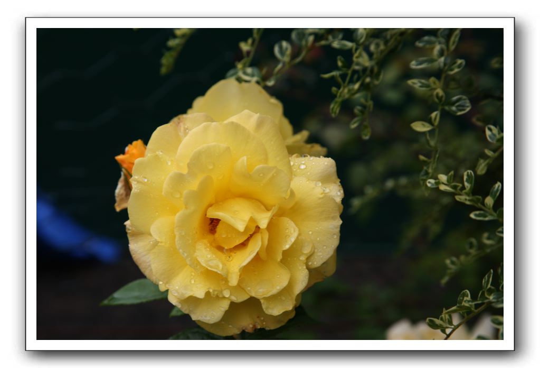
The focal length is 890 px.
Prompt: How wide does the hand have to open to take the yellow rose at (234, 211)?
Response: 95 mm.

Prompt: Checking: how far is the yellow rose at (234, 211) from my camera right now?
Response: 394 mm.

